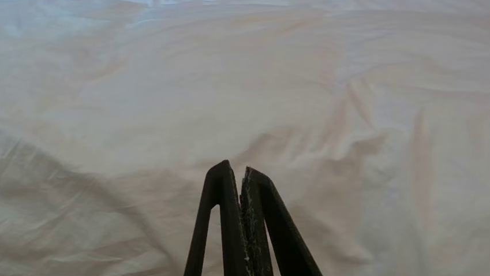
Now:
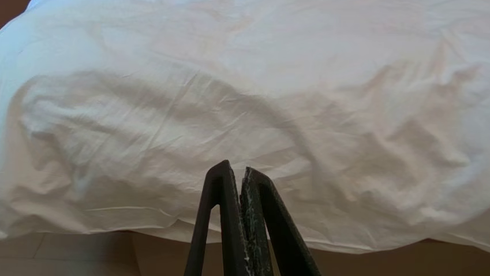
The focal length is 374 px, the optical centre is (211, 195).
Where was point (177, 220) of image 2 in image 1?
out of view
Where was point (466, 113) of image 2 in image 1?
[368, 197]
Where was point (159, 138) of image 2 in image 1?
out of view
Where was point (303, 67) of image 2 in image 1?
[158, 134]
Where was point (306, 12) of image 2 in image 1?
[193, 52]
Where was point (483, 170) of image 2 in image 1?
[390, 273]
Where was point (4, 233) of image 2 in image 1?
out of view
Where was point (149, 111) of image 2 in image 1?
out of view
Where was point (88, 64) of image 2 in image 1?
out of view
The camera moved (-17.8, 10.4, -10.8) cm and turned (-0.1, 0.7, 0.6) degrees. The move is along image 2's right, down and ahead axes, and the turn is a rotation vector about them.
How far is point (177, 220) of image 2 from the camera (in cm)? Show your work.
Same point in image 1: out of view, so can't triangulate
Estimated depth ≈ 58.1 cm
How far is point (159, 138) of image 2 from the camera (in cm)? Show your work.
Same point in image 1: out of view, so can't triangulate
Estimated depth ≈ 49.1 cm
